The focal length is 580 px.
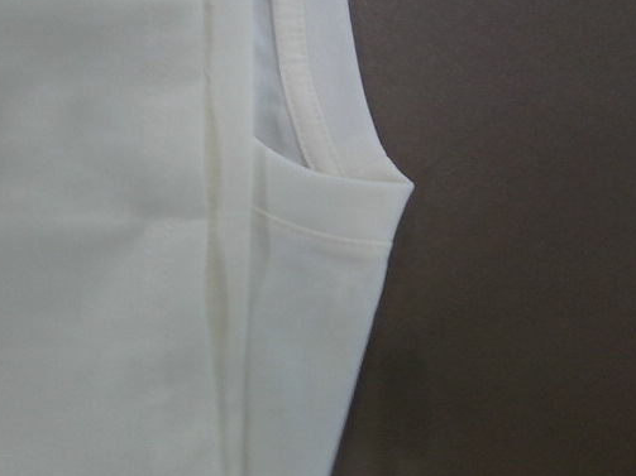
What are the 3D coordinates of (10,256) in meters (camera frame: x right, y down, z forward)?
(-0.094, 0.006, 0.185)

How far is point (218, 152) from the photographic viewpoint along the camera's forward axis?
0.197 meters

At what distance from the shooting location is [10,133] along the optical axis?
189mm

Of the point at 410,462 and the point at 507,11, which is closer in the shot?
the point at 410,462

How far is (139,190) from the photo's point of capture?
19.2 centimetres

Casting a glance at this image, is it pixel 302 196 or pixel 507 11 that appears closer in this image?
pixel 302 196

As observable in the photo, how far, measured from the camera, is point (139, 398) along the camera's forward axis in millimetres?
187

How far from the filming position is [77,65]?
0.193 metres

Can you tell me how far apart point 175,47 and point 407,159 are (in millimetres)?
89

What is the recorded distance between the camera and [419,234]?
0.208 m

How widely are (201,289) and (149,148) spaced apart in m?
0.049

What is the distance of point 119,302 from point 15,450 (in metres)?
0.052

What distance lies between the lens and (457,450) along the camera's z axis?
202mm

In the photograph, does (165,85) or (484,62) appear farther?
(484,62)

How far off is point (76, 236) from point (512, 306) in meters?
0.151

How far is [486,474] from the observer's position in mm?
203

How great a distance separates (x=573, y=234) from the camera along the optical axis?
216 mm

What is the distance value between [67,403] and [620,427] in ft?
0.627

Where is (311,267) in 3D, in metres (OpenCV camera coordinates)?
(-0.002, 0.010, 0.198)

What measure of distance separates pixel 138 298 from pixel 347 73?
10.5cm

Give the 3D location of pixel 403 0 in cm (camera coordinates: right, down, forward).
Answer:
(3.2, -8.8, 21.4)
